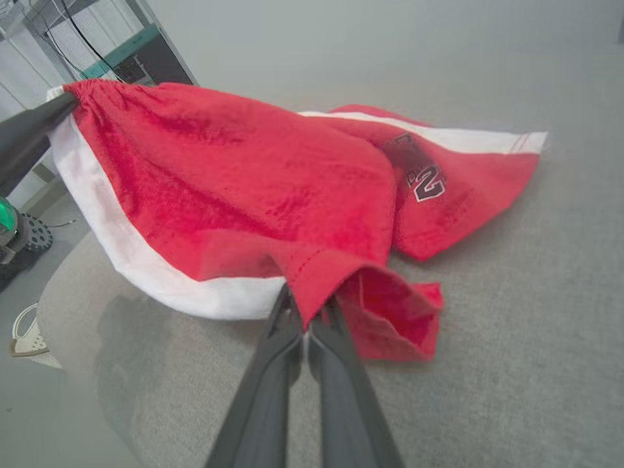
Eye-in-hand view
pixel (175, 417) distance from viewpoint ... 24cm
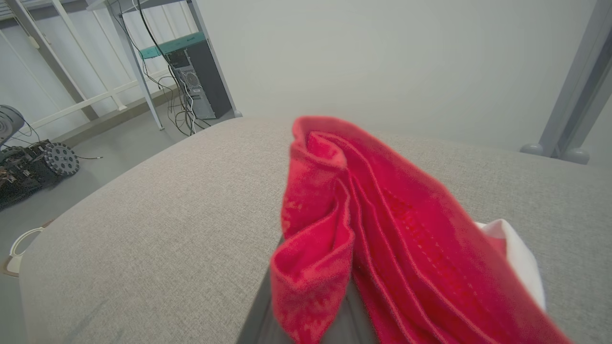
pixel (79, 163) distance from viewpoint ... 137cm
